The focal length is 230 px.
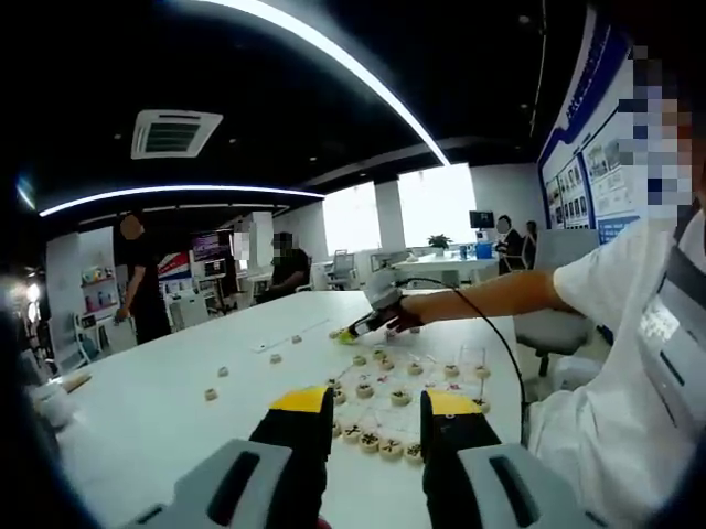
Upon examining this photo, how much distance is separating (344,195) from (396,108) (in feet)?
12.02

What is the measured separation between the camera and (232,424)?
261 mm

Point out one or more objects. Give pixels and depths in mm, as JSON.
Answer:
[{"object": "chessboard", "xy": [425, 385], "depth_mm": 343}]

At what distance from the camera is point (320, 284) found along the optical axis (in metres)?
4.59

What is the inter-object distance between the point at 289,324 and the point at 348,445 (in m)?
0.59

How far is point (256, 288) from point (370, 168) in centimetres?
339.0

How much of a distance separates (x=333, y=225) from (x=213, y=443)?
5933 millimetres

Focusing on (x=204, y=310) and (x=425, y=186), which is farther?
(x=425, y=186)

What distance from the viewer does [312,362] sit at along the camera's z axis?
1.561 ft

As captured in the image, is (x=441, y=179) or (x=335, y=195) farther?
(x=335, y=195)

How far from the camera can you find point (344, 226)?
5.68m

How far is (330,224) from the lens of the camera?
5875 mm

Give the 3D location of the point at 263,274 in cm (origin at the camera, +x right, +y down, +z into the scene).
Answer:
(-221.0, -21.4, 450.2)

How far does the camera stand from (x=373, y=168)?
14.693 feet

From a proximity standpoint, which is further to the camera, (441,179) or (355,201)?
(355,201)

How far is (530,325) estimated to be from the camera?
38.12 inches

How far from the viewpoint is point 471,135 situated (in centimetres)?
315.9

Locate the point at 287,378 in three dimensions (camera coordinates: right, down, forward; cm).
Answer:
(-15.9, 18.0, 40.7)
